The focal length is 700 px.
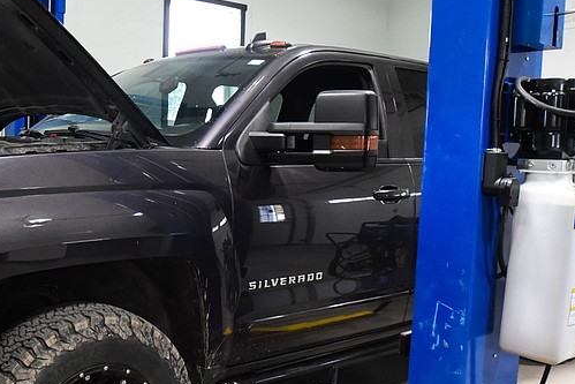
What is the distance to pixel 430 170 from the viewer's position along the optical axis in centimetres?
214

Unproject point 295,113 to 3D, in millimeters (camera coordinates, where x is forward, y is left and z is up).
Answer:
(3290, -24, 362)

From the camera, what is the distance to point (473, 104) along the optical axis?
203 cm

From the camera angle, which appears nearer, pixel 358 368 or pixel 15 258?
pixel 15 258

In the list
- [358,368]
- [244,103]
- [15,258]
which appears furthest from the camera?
[358,368]

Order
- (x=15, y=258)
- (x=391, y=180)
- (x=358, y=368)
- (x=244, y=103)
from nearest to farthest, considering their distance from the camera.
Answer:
(x=15, y=258) < (x=244, y=103) < (x=391, y=180) < (x=358, y=368)

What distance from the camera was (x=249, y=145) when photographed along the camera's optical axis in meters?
2.62

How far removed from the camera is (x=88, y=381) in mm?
2091

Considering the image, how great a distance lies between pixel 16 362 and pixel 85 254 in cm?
37

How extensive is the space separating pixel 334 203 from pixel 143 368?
3.70 feet

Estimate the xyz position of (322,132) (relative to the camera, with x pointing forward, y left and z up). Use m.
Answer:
(2.37, -0.10, 0.20)

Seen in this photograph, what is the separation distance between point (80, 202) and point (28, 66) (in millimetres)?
693

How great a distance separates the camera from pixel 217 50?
3325 mm

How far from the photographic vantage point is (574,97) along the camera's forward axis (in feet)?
6.92

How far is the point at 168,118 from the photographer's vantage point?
2.86m

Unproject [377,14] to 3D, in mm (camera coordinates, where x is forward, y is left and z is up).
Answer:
(10142, -1203, 2477)

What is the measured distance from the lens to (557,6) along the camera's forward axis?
2.14m

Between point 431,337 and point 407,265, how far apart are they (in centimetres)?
123

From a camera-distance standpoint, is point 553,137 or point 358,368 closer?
point 553,137

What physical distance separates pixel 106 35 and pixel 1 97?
3936mm

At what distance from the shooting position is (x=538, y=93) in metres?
2.09

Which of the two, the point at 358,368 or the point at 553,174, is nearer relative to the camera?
the point at 553,174

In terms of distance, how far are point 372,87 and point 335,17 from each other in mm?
6276
